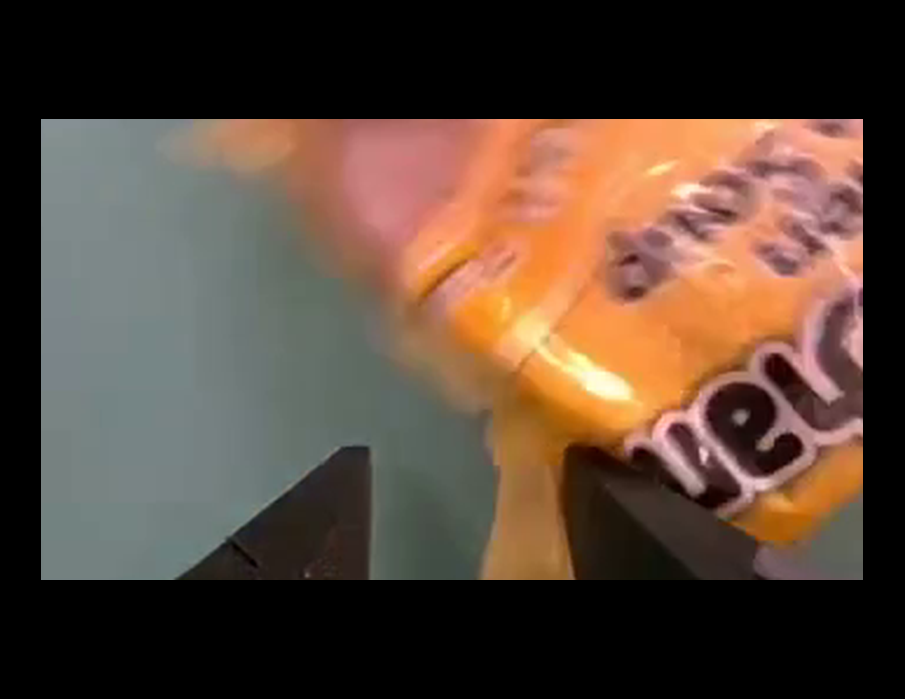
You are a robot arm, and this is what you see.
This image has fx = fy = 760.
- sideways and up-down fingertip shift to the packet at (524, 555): Right: 4 mm, then down: 7 mm.
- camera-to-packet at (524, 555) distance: 106 mm.
